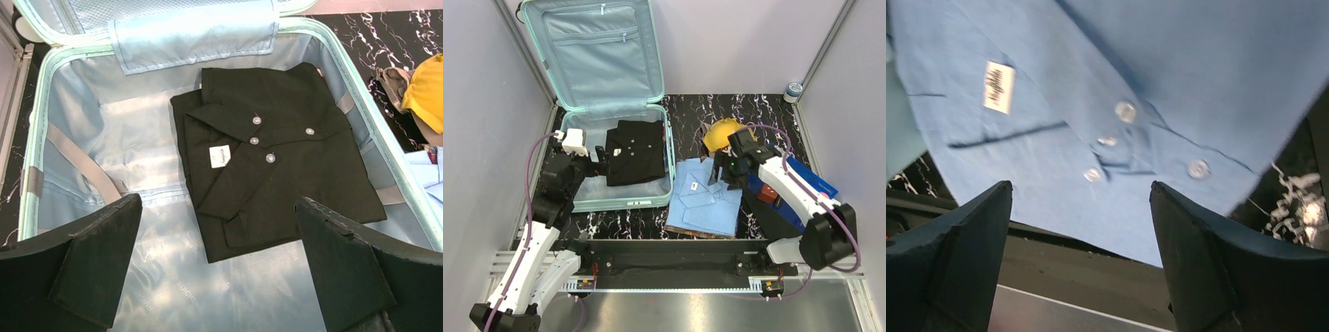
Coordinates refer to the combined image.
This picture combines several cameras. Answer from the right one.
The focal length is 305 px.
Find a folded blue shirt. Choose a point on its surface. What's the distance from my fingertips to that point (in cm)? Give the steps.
Where the fingertips would meet: pixel (1080, 188), depth ≈ 14.9 cm
Folded blue shirt: pixel (1143, 53), depth ≈ 15.5 cm
Forward = object depth - fingertip depth = 15.5 - 14.9 = 0.6 cm
Right of the fingertips ≈ 3.2 cm
Down from the fingertips ≈ -6.8 cm
Distance = sqrt(forward^2 + right^2 + down^2) = sqrt(0.6^2 + 3.2^2 + (-6.8)^2) = 7.5 cm
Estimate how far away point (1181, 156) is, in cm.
17.8
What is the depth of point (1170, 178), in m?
0.19
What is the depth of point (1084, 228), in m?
0.27
